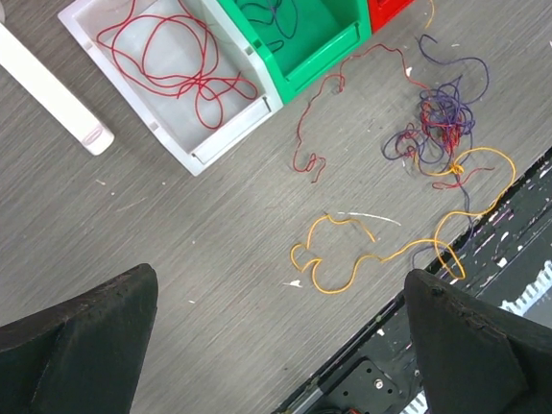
Which is nearer the fingertip pads, the white plastic bin at column 197, row 144 or the green plastic bin at column 324, row 29?
white plastic bin
